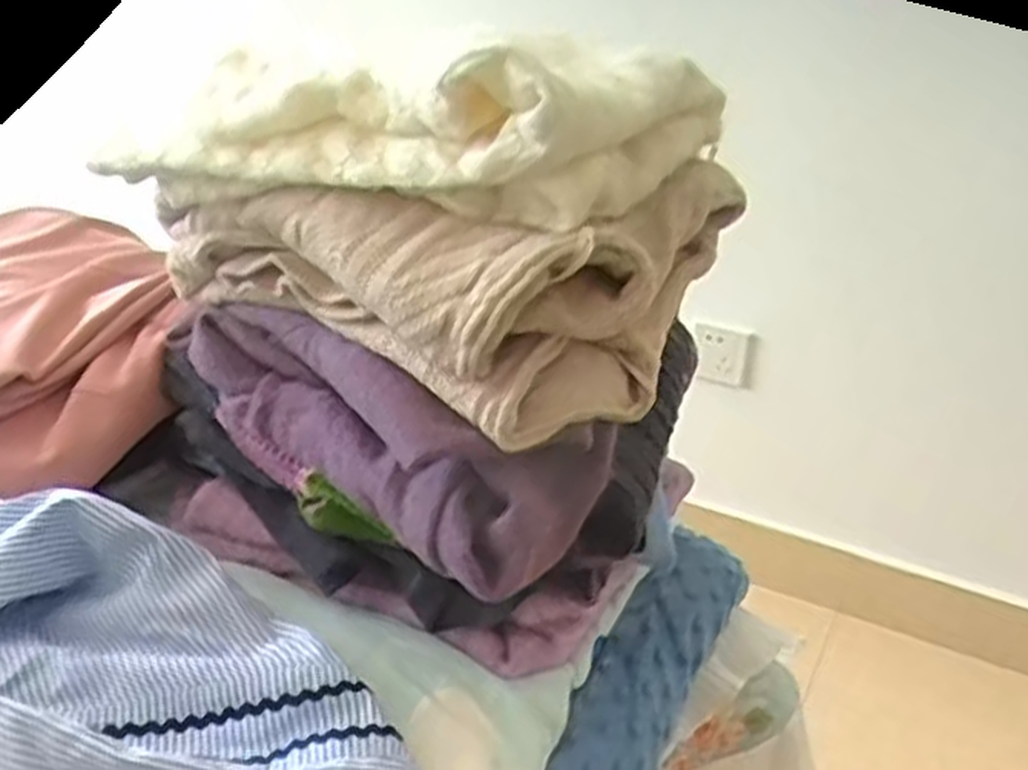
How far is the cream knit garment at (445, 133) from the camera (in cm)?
55.7
